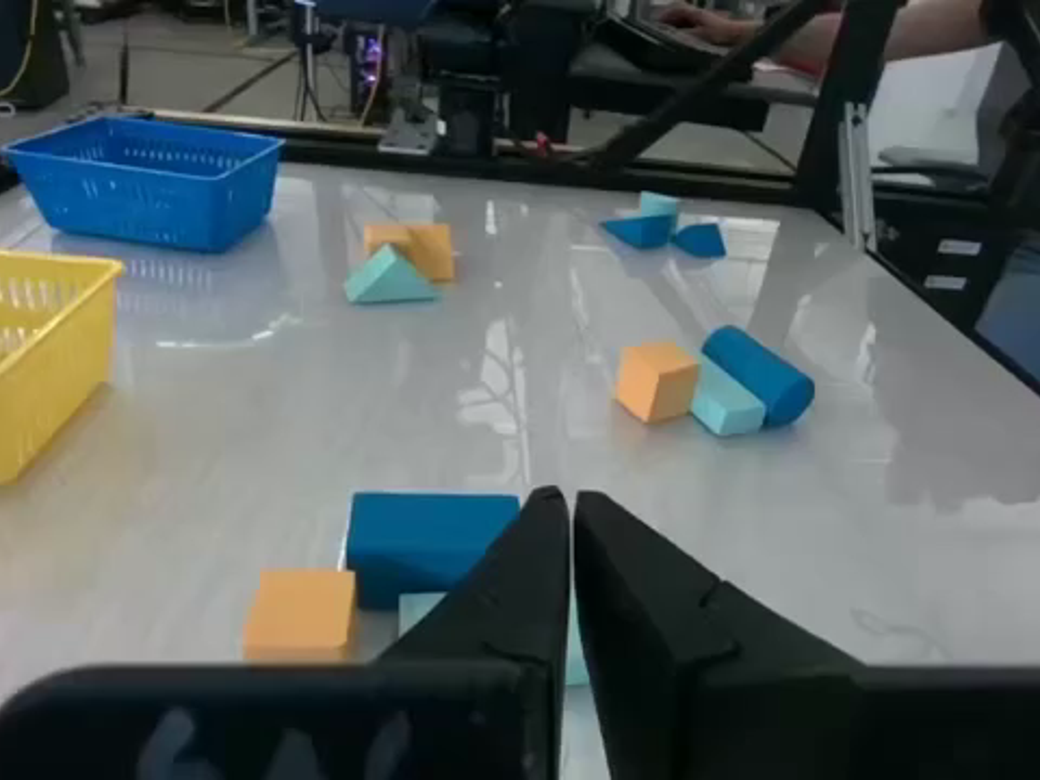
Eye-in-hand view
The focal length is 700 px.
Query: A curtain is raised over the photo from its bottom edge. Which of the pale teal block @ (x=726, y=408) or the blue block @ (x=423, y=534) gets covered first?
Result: the blue block
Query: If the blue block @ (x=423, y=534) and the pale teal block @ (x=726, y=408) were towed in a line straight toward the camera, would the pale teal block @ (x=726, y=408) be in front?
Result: no
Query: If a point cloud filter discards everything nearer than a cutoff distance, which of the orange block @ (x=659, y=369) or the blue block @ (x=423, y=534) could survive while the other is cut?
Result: the orange block
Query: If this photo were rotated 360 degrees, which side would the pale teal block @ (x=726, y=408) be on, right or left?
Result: right
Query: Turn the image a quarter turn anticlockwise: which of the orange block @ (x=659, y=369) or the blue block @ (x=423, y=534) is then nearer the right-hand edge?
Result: the blue block
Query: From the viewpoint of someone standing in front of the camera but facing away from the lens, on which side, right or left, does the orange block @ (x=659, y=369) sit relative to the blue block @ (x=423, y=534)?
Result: right
